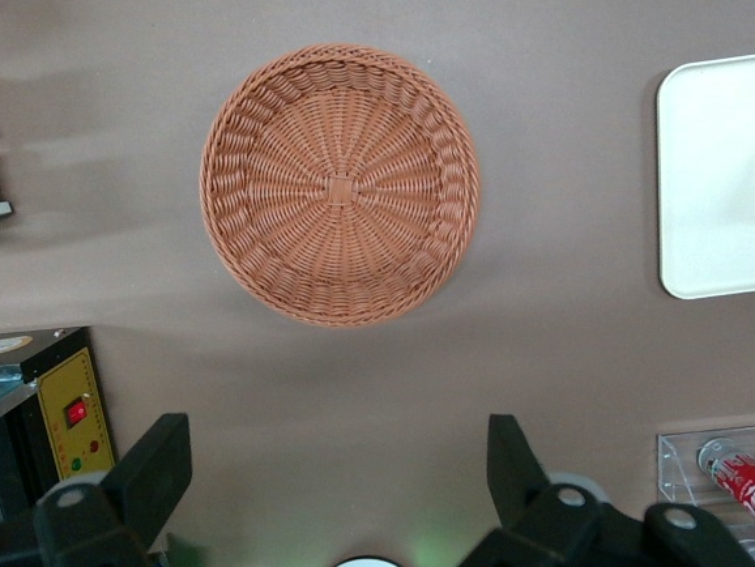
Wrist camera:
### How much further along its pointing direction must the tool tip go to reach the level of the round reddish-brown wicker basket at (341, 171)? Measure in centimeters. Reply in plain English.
About 42.2 centimetres, forward only.

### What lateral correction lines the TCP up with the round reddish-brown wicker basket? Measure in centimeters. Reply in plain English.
Maybe 2.9 centimetres left.

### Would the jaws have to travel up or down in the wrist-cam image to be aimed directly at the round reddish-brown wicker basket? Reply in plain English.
It has to go up to point at the round reddish-brown wicker basket.

